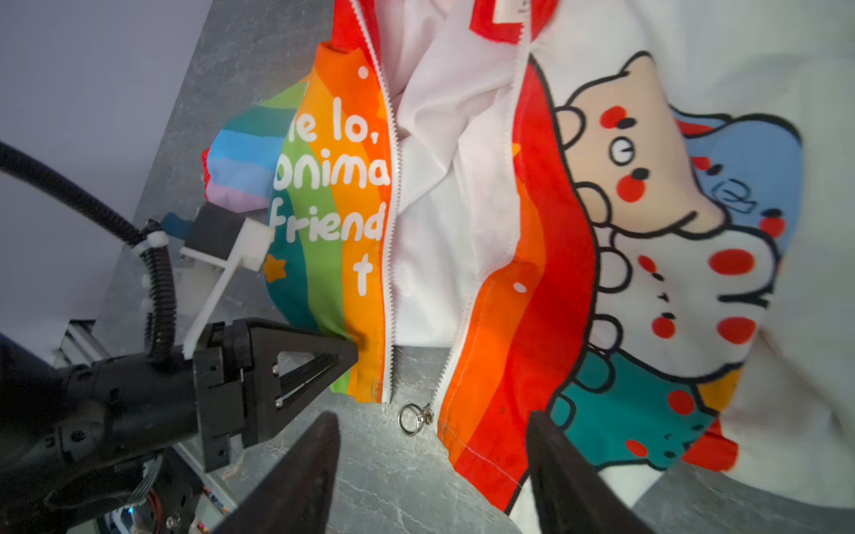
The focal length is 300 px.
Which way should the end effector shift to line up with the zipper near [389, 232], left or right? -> Left.
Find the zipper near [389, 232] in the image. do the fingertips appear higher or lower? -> Lower.
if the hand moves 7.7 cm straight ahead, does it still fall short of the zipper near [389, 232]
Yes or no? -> Yes.
